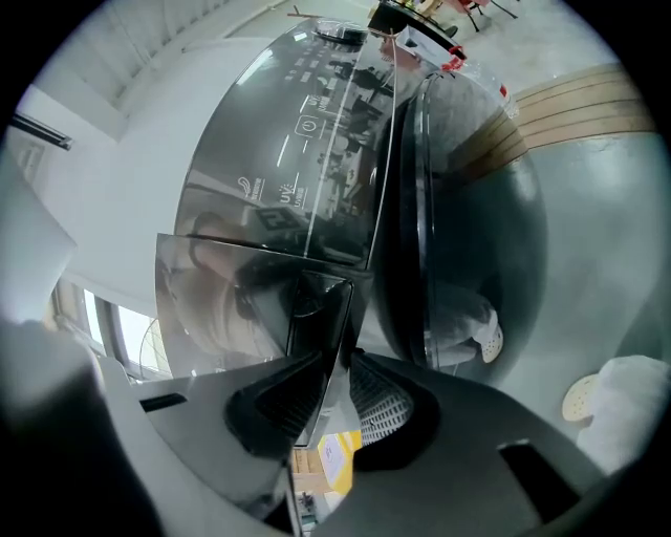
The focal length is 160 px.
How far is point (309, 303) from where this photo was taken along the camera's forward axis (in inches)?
4.04

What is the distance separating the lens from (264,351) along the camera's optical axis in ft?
0.359

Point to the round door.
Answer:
[471, 211]

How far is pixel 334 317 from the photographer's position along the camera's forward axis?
0.104 metres

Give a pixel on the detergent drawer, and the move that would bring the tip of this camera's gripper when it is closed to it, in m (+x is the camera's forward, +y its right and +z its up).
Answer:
[261,304], offset (-0.003, -0.045, 0.029)
